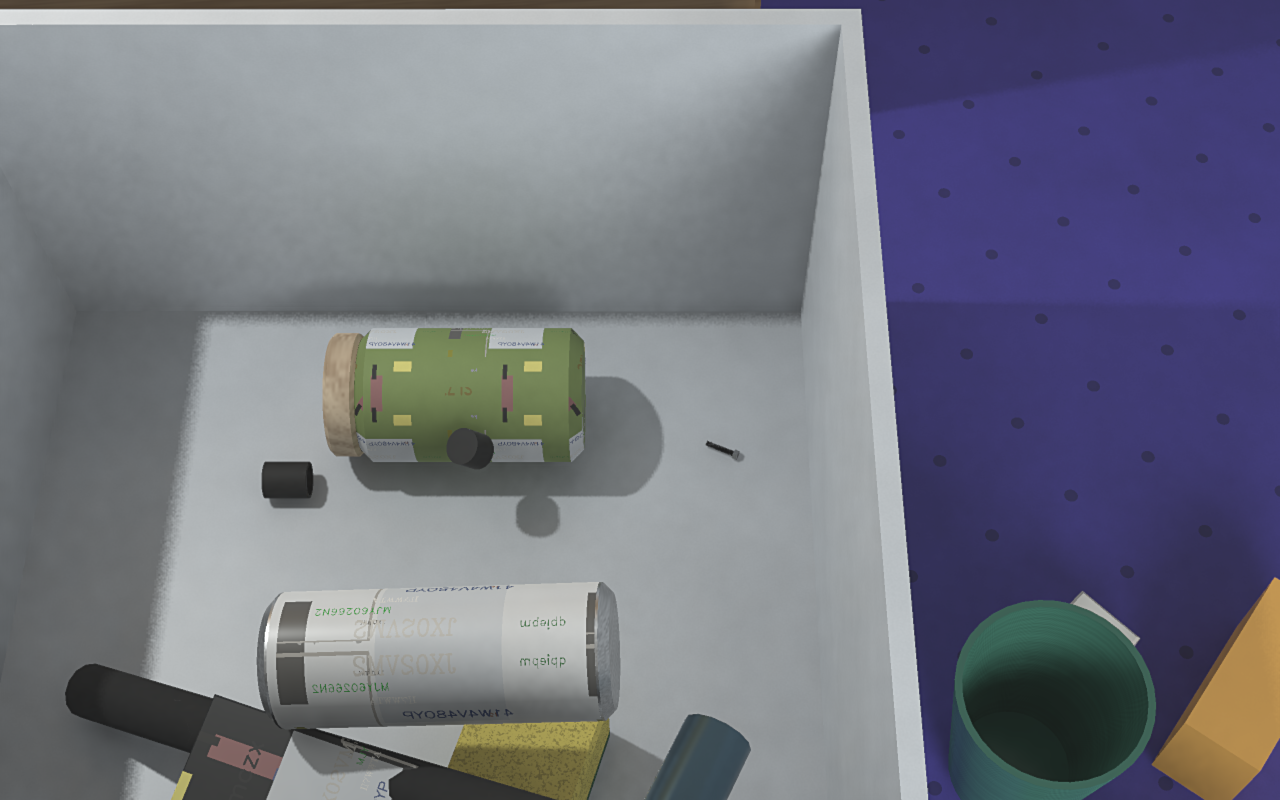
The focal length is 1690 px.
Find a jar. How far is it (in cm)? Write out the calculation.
Location: (454, 390)
Endpoints: (322, 395), (585, 395)
Span in the image = 585 - 322 = 263 px
True span ≈ 12.4 cm
Distance from the camera = focal length × true span / span in the image = 1690 × 12.4 / 263 = 79.7 cm
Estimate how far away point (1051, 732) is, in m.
0.77
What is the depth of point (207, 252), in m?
0.85
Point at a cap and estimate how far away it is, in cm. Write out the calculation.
Location: (287, 480)
Endpoints: (261, 480), (312, 480)
Span in the image = 312 - 261 = 51 px
True span ≈ 2.5 cm
Distance from the camera = focal length × true span / span in the image = 1690 × 2.5 / 51 = 82.8 cm
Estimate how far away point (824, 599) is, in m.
0.77
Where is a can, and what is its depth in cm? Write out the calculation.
Location: (440, 656)
Endpoints: (257, 660), (619, 651)
Span in the image = √((619 - 257)² + (660 - 651)²) = 362 px
True span ≈ 13.6 cm
Distance from the camera = focal length × true span / span in the image = 1690 × 13.6 / 362 = 63.5 cm
